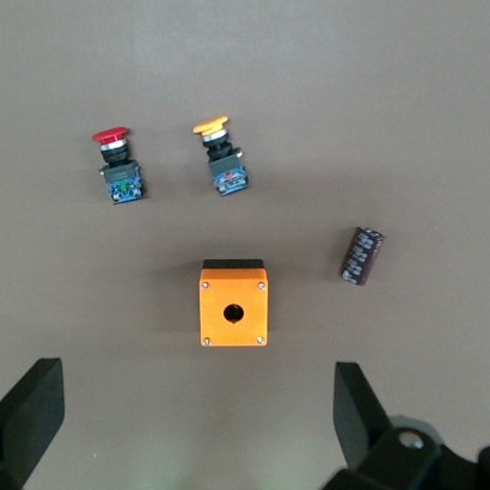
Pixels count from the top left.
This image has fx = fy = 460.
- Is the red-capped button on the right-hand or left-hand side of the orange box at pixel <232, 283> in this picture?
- Left
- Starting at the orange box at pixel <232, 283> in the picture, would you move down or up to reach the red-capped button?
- Up
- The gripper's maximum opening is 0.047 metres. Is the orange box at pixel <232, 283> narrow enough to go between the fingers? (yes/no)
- No
